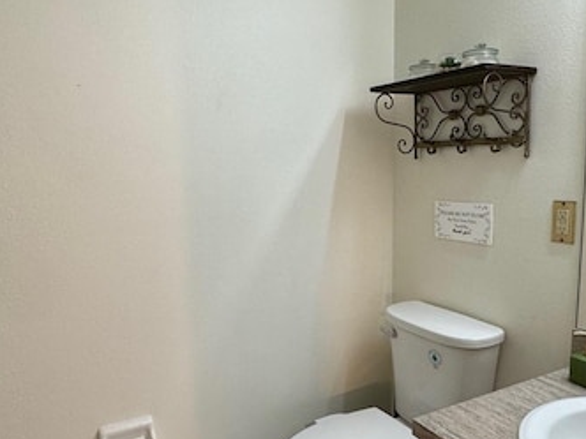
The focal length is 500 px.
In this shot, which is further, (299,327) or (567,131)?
(299,327)

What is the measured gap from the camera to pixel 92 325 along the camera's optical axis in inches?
59.3

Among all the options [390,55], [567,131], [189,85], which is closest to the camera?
[567,131]

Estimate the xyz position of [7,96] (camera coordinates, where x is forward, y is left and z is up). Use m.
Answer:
(1.37, 0.74, 0.32)

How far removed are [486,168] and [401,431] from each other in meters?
0.86

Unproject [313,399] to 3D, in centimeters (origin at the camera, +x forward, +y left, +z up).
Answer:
(186, -8, -68)

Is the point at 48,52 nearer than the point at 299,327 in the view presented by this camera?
Yes

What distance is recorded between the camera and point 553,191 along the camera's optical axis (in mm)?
1330

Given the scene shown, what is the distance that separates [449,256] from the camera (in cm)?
168

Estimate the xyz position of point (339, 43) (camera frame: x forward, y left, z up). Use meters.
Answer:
(1.78, -0.17, 0.62)

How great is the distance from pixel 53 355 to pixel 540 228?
1.44 m

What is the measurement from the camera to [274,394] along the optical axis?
1.78m

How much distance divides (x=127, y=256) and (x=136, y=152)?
0.31m

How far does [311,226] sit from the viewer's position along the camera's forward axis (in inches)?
70.4

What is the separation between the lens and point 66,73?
1.42m

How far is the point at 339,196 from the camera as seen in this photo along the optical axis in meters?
1.84

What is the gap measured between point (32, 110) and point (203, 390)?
0.99 metres

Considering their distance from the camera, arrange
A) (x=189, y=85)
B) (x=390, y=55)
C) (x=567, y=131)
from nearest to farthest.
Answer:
1. (x=567, y=131)
2. (x=189, y=85)
3. (x=390, y=55)

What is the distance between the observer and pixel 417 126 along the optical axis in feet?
5.90

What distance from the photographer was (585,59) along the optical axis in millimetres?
1240

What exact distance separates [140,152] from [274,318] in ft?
2.33

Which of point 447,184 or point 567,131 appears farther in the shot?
point 447,184

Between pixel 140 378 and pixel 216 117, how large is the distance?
2.79 ft
